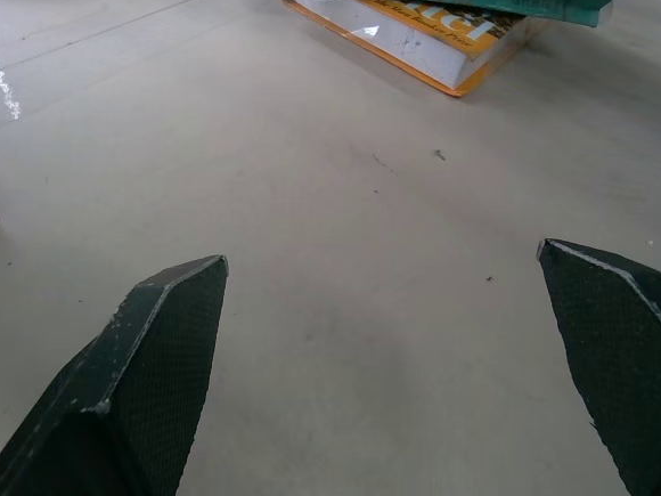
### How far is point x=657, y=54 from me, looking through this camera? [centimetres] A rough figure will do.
37 centimetres

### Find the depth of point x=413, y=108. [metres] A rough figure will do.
0.27 metres

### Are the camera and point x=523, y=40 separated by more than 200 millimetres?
yes

